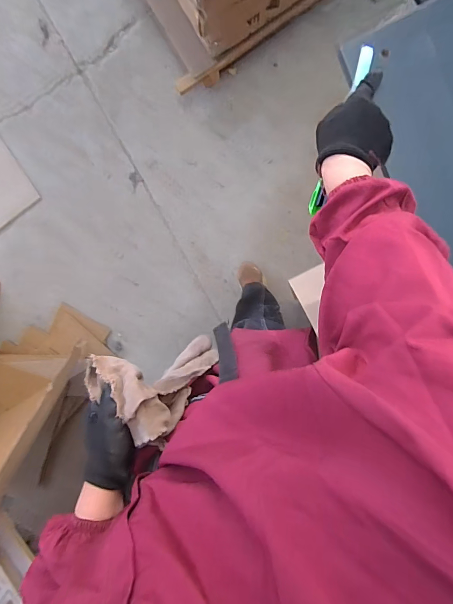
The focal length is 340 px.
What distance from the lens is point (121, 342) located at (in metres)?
1.310

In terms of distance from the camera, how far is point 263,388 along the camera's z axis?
0.284 metres

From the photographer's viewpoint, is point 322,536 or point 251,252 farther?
point 251,252

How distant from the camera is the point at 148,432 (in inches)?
15.26

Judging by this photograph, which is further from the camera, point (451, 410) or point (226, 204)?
point (226, 204)

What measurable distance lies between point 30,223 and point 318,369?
1.367 metres

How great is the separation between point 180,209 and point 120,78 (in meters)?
0.468

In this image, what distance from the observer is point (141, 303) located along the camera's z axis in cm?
130.7

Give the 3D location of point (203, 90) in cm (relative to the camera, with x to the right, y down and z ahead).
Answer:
(-7.6, -70.3, 113.9)

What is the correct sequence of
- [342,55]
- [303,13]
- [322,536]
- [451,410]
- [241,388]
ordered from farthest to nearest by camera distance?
[303,13] → [342,55] → [241,388] → [451,410] → [322,536]

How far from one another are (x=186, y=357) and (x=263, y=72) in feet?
3.331

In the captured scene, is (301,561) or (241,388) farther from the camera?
(241,388)

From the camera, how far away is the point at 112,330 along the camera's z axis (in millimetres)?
1312

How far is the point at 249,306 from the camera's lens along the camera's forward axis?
1124 millimetres

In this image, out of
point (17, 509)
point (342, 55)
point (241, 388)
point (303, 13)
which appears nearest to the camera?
point (241, 388)

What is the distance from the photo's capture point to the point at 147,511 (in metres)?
0.258

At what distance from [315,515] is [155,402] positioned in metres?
0.254

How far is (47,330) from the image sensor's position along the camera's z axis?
1315 mm

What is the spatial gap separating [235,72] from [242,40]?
9.9 centimetres

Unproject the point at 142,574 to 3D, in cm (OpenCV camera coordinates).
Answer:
(-4.9, 16.1, 20.2)

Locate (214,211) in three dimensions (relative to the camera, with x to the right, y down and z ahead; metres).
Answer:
(-0.041, -0.321, 1.213)

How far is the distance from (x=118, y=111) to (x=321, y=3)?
0.727 m

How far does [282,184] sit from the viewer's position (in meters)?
1.216
